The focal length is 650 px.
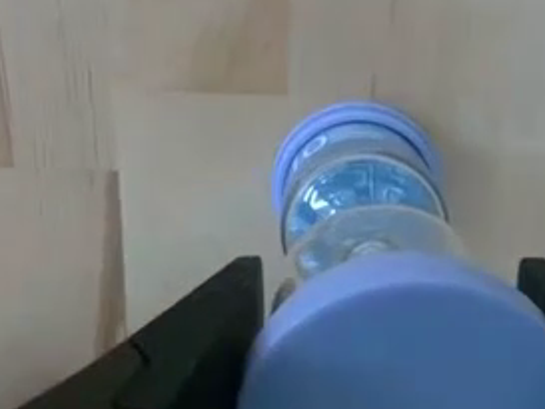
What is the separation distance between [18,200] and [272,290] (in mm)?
73

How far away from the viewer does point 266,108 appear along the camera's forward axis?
167 millimetres

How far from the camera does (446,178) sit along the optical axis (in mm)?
170

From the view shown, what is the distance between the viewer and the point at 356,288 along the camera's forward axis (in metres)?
0.073

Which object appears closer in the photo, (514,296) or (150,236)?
(514,296)

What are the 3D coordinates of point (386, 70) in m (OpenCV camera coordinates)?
(0.029, -0.034, 0.161)

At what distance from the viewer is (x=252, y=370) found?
7.7 cm

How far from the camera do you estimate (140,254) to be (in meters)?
0.184

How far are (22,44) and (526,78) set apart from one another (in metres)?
0.127

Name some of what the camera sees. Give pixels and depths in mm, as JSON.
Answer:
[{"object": "little sand timer", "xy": [410, 396], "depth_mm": 76}]

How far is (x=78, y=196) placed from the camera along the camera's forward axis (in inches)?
7.05

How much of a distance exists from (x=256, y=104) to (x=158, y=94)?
2.5cm

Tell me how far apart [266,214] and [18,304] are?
0.252 ft

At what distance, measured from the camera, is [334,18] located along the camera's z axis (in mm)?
158

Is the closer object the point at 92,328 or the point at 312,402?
the point at 312,402

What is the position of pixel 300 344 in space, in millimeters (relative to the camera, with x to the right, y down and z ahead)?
(3, 16, 74)

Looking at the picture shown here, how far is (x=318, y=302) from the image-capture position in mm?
74

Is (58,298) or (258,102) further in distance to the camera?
(58,298)
